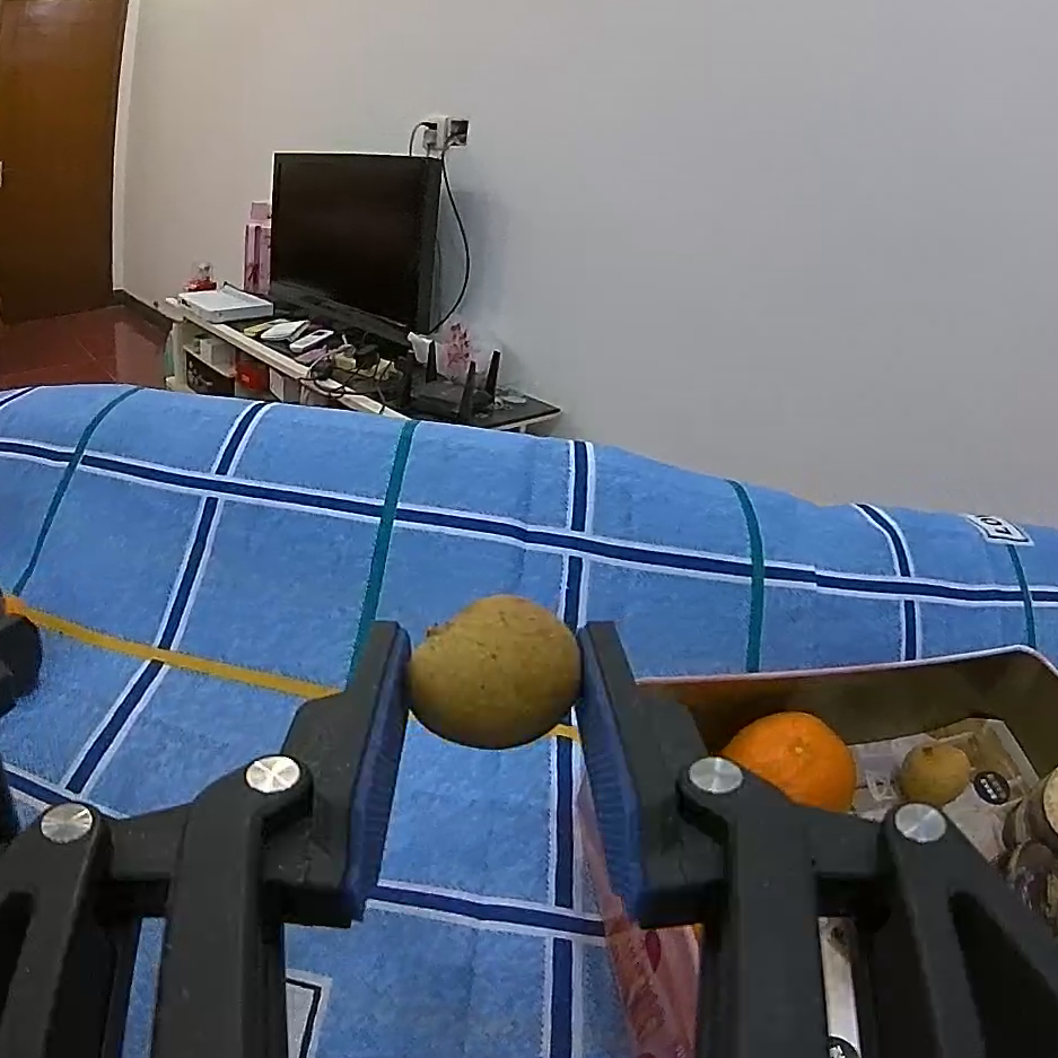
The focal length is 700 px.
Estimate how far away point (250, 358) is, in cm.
200.0
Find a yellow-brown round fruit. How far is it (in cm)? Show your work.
Position in the image: (492, 676)
Edges: (409, 671), (579, 671)
Size in pixels = 579 - 409 = 170 px
Real size ≈ 2.7 cm
Distance = focal length * real size / size in pixels = 700 * 2.7 / 170 = 11.1 cm
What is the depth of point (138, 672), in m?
0.23
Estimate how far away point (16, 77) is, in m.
2.93
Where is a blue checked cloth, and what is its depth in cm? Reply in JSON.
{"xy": [217, 530], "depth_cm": 27.8}
